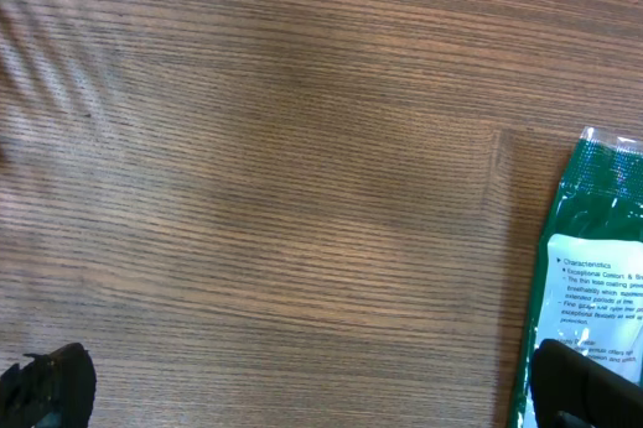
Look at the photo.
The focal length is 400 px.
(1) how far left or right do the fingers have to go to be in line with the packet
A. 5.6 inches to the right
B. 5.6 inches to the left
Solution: A
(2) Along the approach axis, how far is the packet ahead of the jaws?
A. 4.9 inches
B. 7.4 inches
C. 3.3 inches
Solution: C
